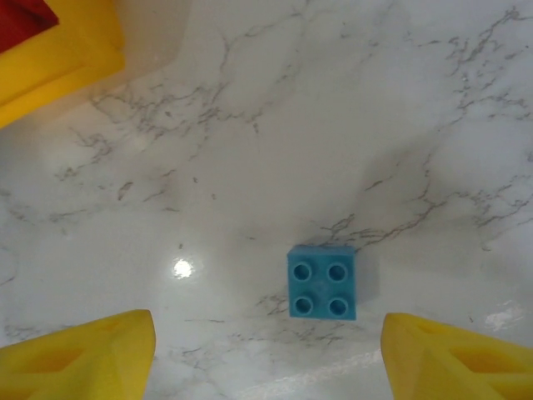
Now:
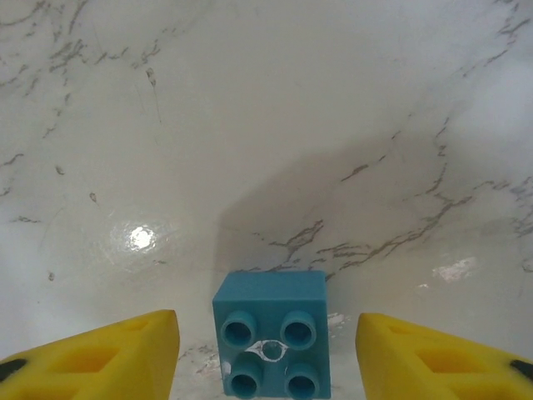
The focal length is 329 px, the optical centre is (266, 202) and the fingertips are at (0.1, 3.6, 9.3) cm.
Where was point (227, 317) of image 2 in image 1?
[296, 263]
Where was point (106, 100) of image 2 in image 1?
[228, 140]
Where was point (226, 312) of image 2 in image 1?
[294, 261]
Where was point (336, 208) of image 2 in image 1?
[362, 207]
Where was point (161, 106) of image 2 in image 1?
[260, 144]
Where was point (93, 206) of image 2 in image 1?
[213, 202]
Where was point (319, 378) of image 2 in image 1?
[348, 303]
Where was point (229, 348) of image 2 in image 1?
[296, 282]
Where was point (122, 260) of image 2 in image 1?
[226, 237]
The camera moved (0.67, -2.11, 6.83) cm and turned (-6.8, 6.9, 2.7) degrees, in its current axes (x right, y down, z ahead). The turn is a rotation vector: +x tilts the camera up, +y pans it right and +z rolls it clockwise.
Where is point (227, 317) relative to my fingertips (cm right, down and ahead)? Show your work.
Same point in image 1: (296, 263)
Lens distortion: small
Without the rotation = (296, 263) rotated by (6.8, -6.9, -2.7) degrees = (258, 223)
Parallax in y = 223 - 317 = -94 px
Pixels from centre = 223 - 202 = 21 px
Depth = (focal length * move down - pixels from centre * move ahead) / parallax = (329 * (-2.11) - 21 * 6.83) / (-94) = (-694.19 - 143.43) / (-94) = -837.62 / (-94) = 8.9 cm
Right of the camera = (x - centre x) * depth / focal length = (227 - 266) * 8.9 / 329 = -1.1 cm
Down from the camera = (y - centre y) * depth / focal length = (317 - 202) * 8.9 / 329 = 3.1 cm
From the fingertips = (right, down, depth) - fingertips = (-1.1, 3.1, 8.9) - (0.1, 3.6, 9.3) = (-1.2, -0.5, -0.4) cm
Between the fingers? yes
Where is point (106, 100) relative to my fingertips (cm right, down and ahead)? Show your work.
Same point in image 1: (228, 140)
Lens distortion: small
Without the rotation = (228, 140) rotated by (6.8, -6.9, -2.7) degrees = (181, 99)
Parallax in x = 181 - 106 = 75 px
Pixels from centre = 181 - 266 = -85 px
Depth = (focal length * move right - pixels from centre * move ahead) / parallax = (329 * 0.67 - (-85) * 6.83) / 75 = (220.43 - (-580.55)) / 75 = 800.98 / 75 = 10.7 cm
Right of the camera = (x - centre x) * depth / focal length = (106 - 266) * 10.7 / 329 = -5.2 cm
Down from the camera = (y - centre y) * depth / focal length = (100 - 202) * 10.7 / 329 = -3.3 cm
From the fingertips = (right, down, depth) - fingertips = (-5.2, -3.3, 10.7) - (0.1, 3.6, 9.3) = (-5.3, -6.9, 1.4) cm
Between the fingers? no
